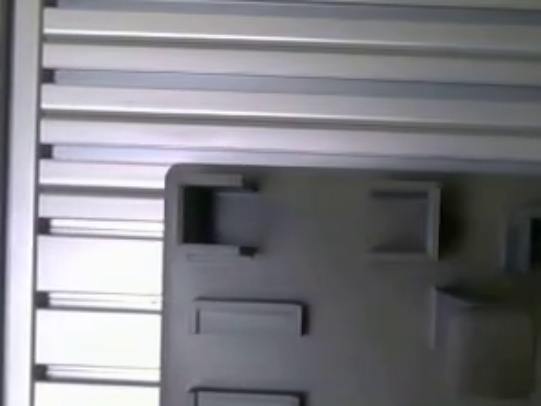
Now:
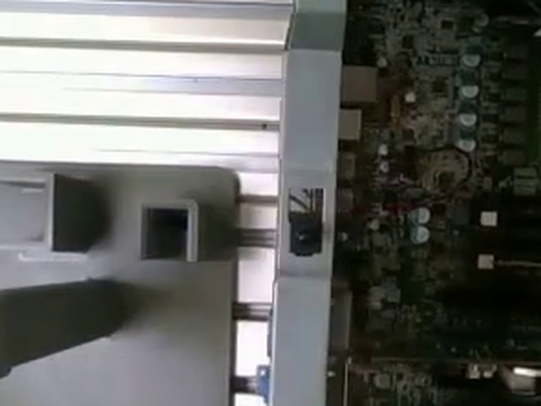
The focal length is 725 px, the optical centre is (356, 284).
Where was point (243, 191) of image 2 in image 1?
out of view
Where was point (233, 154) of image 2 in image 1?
out of view
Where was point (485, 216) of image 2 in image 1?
out of view
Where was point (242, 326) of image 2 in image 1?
out of view
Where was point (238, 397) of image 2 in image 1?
out of view
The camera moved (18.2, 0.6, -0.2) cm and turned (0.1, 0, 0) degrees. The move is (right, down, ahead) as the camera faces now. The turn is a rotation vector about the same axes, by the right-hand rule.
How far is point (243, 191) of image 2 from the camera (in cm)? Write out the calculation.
Match in image 1: out of view, so can't triangulate
Estimated depth ≈ 38.3 cm
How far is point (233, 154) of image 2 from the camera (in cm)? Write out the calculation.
Match in image 1: out of view, so can't triangulate
Estimated depth ≈ 38.3 cm
